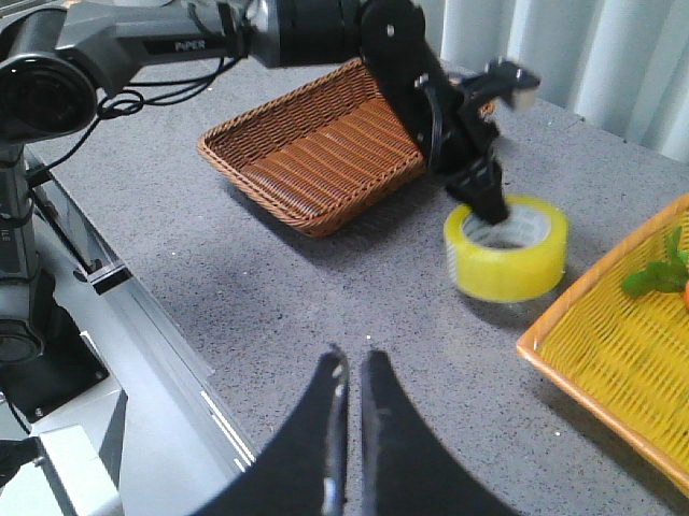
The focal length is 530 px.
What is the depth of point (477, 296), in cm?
51.4
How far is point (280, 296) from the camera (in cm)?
57.2
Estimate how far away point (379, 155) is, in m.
0.72
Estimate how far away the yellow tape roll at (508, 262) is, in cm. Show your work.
True span: about 10.8 cm
Edges: (447, 248), (565, 248)
Apparent span = 565 - 447 = 118 px
Depth = focal length * true span / apparent span = 530 * 10.8 / 118 = 48.5 cm
